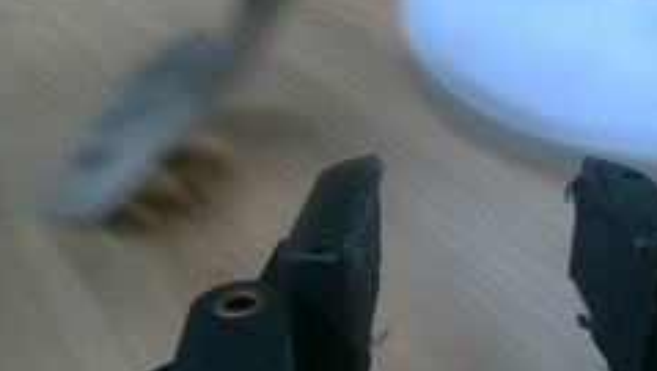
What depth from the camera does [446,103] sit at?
0.740 ft

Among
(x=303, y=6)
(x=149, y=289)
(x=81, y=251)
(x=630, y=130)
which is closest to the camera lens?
(x=630, y=130)

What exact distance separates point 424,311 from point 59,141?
18.3 cm

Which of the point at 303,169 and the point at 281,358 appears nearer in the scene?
the point at 281,358

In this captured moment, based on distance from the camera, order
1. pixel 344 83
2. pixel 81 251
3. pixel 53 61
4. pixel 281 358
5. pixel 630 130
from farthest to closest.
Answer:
pixel 53 61 > pixel 344 83 > pixel 81 251 > pixel 630 130 > pixel 281 358

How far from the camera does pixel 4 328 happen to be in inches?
8.31

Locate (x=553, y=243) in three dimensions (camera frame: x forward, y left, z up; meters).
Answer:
(0.175, -0.069, -0.018)

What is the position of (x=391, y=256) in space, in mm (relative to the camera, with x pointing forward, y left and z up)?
(188, -21, -22)

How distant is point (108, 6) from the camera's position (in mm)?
352

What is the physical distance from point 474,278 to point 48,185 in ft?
0.576

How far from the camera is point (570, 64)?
21.1cm

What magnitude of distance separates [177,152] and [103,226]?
40 mm

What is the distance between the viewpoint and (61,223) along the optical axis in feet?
0.782

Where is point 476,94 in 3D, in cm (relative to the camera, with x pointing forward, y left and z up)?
(21.1, -5.4, 3.3)

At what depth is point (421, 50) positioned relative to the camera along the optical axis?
23.6 centimetres

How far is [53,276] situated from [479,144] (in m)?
0.155

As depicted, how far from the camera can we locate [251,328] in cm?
6.8

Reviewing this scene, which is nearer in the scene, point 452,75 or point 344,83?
point 452,75

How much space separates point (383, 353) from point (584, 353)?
0.179ft

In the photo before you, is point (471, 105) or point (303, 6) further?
point (303, 6)

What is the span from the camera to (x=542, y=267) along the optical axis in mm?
170

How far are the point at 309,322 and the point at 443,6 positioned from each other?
209 mm

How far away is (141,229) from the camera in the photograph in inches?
8.88
